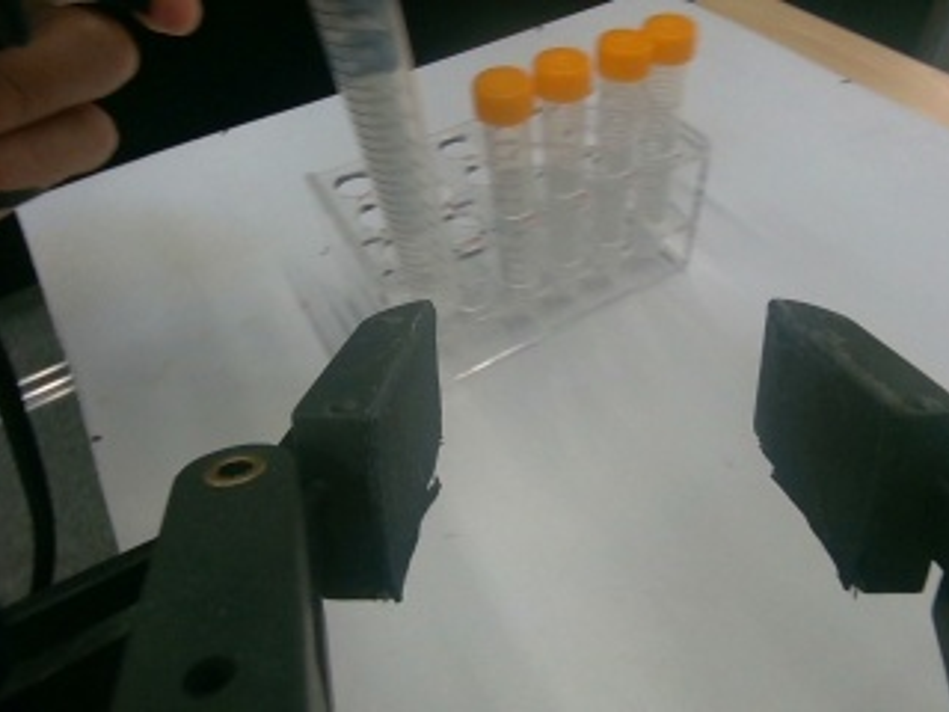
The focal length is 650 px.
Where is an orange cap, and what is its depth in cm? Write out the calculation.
Location: (505, 84)
Opposite edges: (504, 66), (504, 126)
Size in the image = 126 - 66 = 60 px
True size ≈ 2.0 cm
Distance from the camera = focal length · true size / size in the image = 650 · 2.0 / 60 = 21.7 cm
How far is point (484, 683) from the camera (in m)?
0.208
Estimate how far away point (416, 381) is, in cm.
9.0
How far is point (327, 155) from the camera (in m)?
0.398
